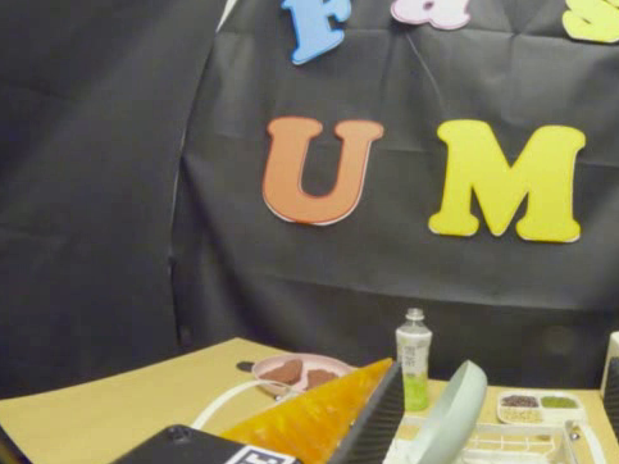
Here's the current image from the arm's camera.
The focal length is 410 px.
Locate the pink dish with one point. (299, 369)
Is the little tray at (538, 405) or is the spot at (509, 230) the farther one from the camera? spot at (509, 230)
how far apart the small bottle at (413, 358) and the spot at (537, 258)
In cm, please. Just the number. 39.6
